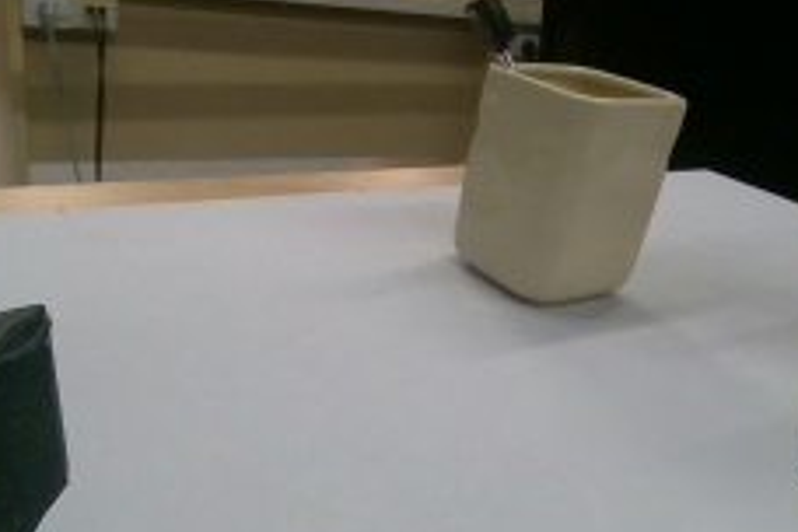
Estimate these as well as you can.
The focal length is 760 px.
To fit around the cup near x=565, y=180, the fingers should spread 9.4cm.
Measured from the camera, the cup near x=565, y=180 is 35.7cm away.
